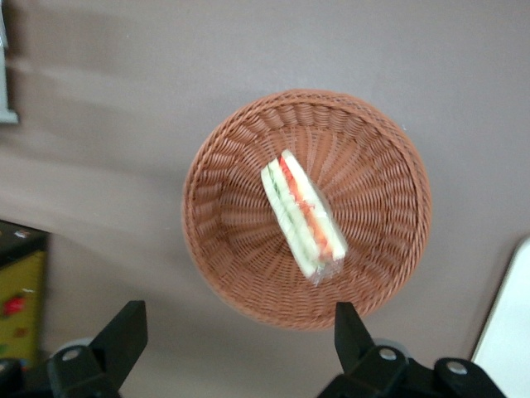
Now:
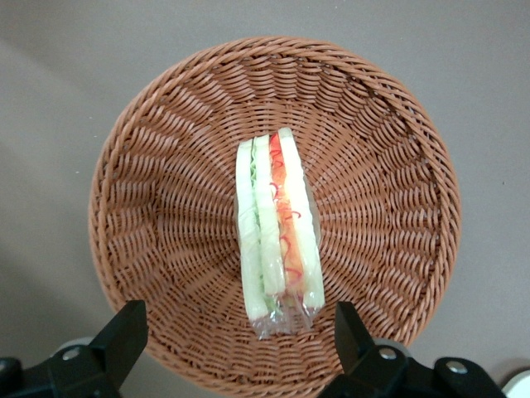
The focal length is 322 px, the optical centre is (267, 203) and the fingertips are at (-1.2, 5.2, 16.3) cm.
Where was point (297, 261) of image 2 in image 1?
[321, 236]
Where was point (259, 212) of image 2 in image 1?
[290, 214]
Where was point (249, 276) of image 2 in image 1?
[297, 253]
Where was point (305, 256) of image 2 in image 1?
[325, 231]
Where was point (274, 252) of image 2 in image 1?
[307, 235]
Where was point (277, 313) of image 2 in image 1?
[320, 269]
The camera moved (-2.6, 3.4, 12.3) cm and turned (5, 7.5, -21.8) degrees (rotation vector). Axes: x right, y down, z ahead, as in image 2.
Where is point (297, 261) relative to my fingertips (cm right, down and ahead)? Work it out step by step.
Same point in image 1: (321, 236)
Lens distortion: small
With the camera's turn undone = (321, 236) rotated by (-5, -7.5, 21.8) degrees = (258, 274)
Disparity in x = 258 - 297 = -39 px
Pixels from centre = 258 - 267 = -9 px
Depth = (focal length * move right - pixels from centre * move ahead) / disparity = (322 * (-2.6) - (-9) * 12.3) / (-39) = (-837.2 - (-110.7)) / (-39) = -726.5 / (-39) = 18.6 cm
Right of the camera = (x - centre x) * depth / focal length = (297 - 267) * 18.6 / 322 = 1.7 cm
Down from the camera = (y - centre y) * depth / focal length = (261 - 203) * 18.6 / 322 = 3.4 cm
From the fingertips = (right, down, depth) - fingertips = (1.7, 3.4, 18.6) - (-1.2, 5.2, 16.3) = (2.9, -1.8, 2.3) cm
Between the fingers? no
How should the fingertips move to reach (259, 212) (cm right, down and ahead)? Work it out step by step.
Same point in image 1: (290, 214)
Lens distortion: small
With the camera's turn undone = (290, 214) rotated by (-5, -7.5, 21.8) degrees = (238, 242)
Disparity in y = 242 - 212 = 30 px
Pixels from centre = 242 - 203 = 39 px
Depth = (focal length * move down - pixels from centre * move ahead) / disparity = (322 * 3.4 - 39 * 12.3) / 30 = (1094.8 - 479.7) / 30 = 615.1 / 30 = 20.5 cm
Right of the camera = (x - centre x) * depth / focal length = (259 - 267) * 20.5 / 322 = -0.5 cm
Down from the camera = (y - centre y) * depth / focal length = (212 - 203) * 20.5 / 322 = 0.6 cm
From the fingertips = (right, down, depth) - fingertips = (-0.5, 0.6, 20.5) - (-1.2, 5.2, 16.3) = (0.7, -4.6, 4.2) cm
Between the fingers? no
